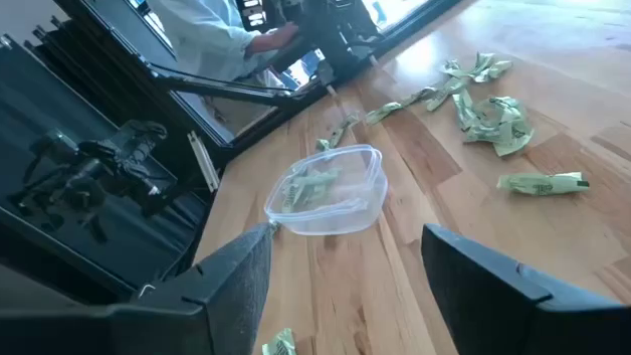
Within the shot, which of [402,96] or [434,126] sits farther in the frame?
[402,96]

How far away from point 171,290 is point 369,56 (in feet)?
2.28

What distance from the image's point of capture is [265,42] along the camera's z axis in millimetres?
688

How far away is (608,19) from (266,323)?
0.47m

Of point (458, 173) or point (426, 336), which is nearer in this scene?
point (426, 336)

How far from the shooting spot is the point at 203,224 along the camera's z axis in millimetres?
603

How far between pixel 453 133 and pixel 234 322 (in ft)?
1.13

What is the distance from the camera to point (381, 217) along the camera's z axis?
33.4cm

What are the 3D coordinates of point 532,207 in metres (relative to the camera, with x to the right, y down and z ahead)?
(0.163, 0.023, 0.242)

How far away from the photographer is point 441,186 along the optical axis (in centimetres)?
31.3

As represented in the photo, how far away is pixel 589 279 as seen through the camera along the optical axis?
188 mm

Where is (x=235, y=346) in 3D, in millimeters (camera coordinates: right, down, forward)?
(-18, 39, 74)

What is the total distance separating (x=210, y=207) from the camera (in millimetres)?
648

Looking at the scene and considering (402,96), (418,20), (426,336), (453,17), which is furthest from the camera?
(418,20)

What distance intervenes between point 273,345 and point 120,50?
654 mm

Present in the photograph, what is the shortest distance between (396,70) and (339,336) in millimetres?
470

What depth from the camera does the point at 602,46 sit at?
31.7cm

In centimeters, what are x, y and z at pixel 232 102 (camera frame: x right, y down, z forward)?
(-20.6, -18.7, 81.6)

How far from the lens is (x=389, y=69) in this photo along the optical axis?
60.7 centimetres

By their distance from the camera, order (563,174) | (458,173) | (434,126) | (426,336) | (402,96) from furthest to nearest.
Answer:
(402,96) > (434,126) > (458,173) > (563,174) > (426,336)

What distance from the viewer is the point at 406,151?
0.39 meters

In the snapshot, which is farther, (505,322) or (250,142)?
(250,142)

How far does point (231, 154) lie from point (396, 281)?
607 mm
